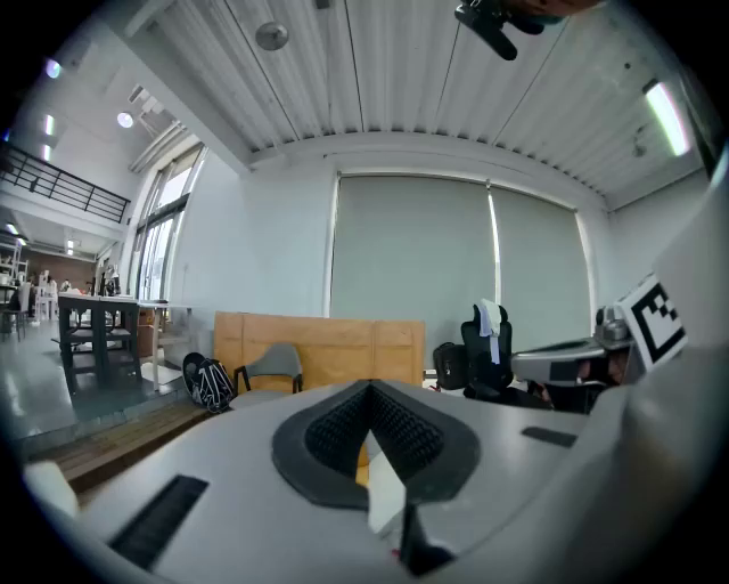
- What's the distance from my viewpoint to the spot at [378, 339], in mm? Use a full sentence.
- The estimated depth of the spot at [378, 339] from the camera is 1327 millimetres.
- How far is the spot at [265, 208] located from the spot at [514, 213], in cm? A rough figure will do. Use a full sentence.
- The vector from the spot at [265, 208] to the spot at [514, 213] has a length of 279 centimetres.
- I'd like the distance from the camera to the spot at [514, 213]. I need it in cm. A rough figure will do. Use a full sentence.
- The spot at [514, 213] appears at a camera distance of 153 centimetres.
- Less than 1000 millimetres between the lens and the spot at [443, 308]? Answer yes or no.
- no
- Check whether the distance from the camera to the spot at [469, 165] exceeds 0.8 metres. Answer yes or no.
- yes
